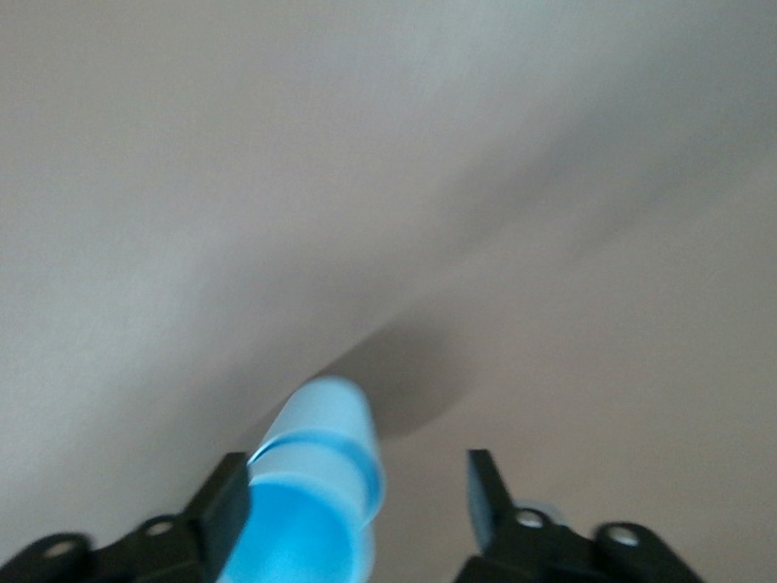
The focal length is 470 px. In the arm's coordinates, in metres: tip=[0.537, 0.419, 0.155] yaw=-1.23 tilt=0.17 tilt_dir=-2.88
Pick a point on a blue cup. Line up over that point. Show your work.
Blue cup: pixel (313, 468)
Going straight down, the gripper lands at: (375, 316)
Offset right in the picture ≈ -0.020 m
Offset up in the picture ≈ -0.015 m
Picture right, in the arm's axes = (cos(yaw), sin(yaw)) = (cos(-1.23), sin(-1.23)) = (0.334, -0.942)
Picture up, in the arm's axes = (-sin(yaw), cos(yaw)) = (0.942, 0.334)
Move = offset right * picture right + offset up * picture up = -0.020 * (0.334, -0.942) + (-0.015) * (0.942, 0.334) = (-0.021, 0.014) m
Target = tip + move = (0.537, 0.419) + (-0.021, 0.014) = (0.516, 0.433) m
Length of the move = sqrt((-0.021)^2 + 0.014^2) = 0.025 m
Lined up already (within 0.02 m)? 0.025 >= 0.02, so no
